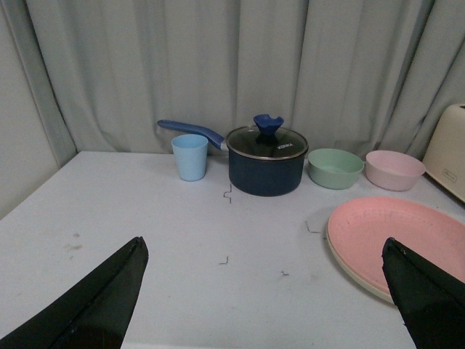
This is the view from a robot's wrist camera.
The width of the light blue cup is 0.063 meters.
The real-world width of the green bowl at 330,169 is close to 0.113 meters.
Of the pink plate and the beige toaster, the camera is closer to the pink plate.
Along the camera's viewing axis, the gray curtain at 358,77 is 0.605 meters out.
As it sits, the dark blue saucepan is 0.131 meters tall.
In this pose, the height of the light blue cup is 0.083 meters.
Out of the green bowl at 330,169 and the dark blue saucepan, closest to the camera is the dark blue saucepan.
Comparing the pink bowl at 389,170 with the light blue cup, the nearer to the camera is the light blue cup.
